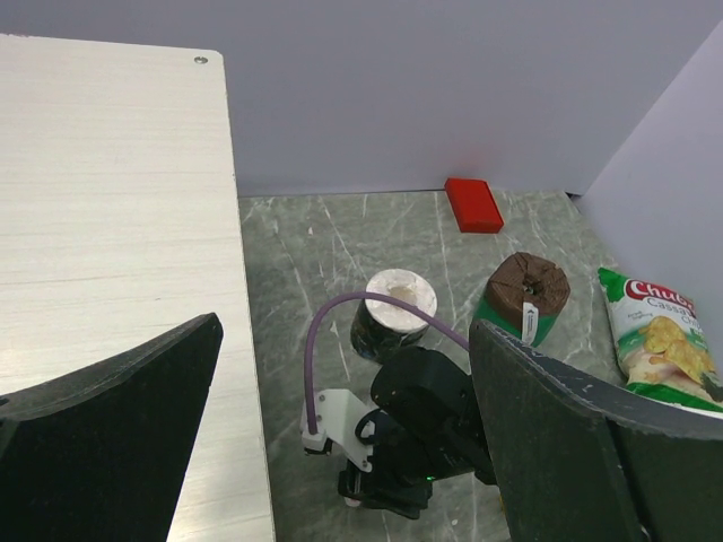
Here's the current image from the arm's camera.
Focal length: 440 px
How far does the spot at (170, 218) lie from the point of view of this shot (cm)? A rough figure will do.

Roughly 28 cm.

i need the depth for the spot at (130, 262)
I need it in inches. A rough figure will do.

Looks like 10 in.

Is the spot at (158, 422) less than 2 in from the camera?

Nope

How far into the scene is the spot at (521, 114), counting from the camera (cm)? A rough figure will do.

Roughly 80 cm from the viewpoint.

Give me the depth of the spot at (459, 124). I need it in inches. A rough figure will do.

It's 31 in away.

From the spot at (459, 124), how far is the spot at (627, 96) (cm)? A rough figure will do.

Straight line: 32 cm.

